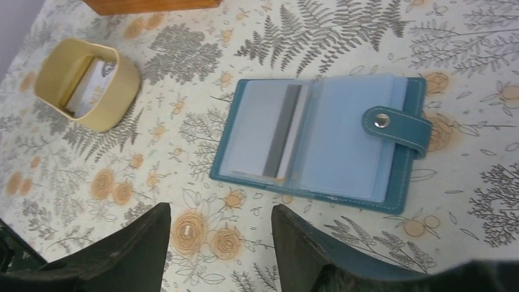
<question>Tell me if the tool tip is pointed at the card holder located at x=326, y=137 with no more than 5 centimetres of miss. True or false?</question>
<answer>False</answer>
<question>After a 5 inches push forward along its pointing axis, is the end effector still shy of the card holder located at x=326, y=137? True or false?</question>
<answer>False</answer>
